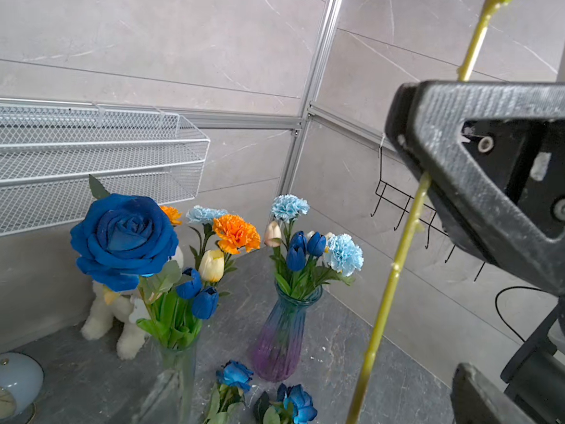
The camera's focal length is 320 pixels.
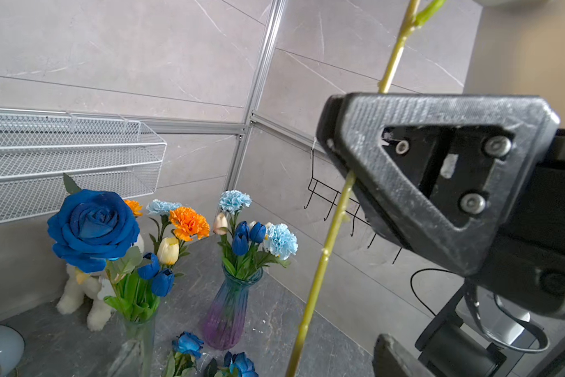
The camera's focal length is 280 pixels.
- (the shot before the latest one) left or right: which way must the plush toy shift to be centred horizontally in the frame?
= right
